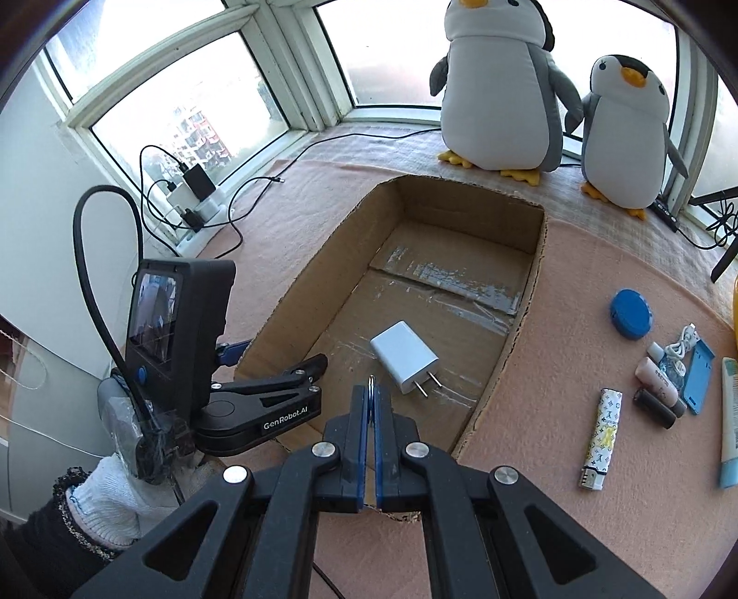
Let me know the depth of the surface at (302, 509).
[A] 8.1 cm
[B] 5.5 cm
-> B
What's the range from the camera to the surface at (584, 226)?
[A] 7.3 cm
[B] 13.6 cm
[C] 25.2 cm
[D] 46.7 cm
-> C
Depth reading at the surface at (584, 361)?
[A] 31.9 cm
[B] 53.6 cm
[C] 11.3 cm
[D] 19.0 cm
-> D
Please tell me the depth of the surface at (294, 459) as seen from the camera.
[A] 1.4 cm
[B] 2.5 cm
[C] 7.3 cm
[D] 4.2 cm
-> C
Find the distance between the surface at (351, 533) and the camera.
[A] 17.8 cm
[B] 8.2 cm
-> A
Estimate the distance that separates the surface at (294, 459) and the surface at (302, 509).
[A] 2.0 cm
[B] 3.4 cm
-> A
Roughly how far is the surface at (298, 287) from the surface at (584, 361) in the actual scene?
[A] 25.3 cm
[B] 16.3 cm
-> A
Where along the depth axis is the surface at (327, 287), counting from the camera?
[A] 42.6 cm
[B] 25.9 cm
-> B
